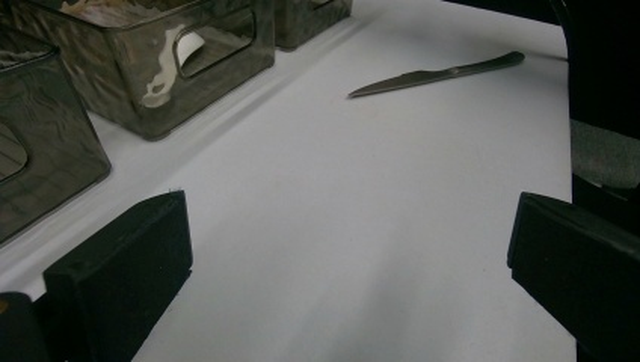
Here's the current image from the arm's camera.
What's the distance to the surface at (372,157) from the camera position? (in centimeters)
23.5

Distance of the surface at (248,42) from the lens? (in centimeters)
28.2

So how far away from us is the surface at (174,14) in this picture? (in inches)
7.7

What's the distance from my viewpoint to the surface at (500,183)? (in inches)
8.9

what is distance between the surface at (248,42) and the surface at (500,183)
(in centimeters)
22.9

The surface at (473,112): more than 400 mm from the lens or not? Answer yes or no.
no

